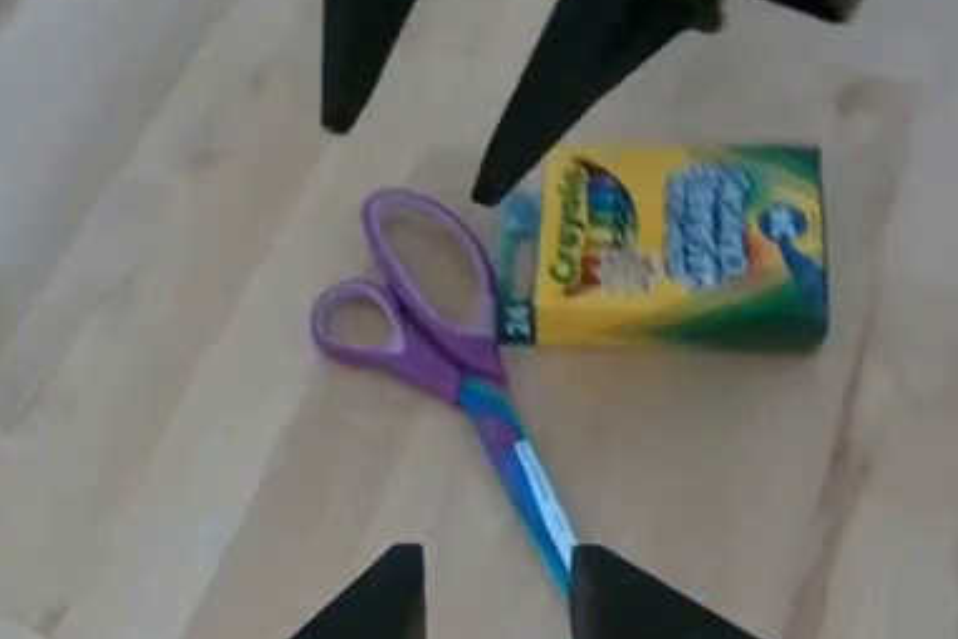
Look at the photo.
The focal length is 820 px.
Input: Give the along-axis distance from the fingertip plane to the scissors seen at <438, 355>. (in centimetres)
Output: ~20.0 cm.
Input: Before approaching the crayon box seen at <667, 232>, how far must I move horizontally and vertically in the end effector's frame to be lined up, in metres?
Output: 0.074 m to the right, then 0.027 m up.
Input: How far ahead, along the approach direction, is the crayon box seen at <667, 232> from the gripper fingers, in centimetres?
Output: ~19.8 cm.
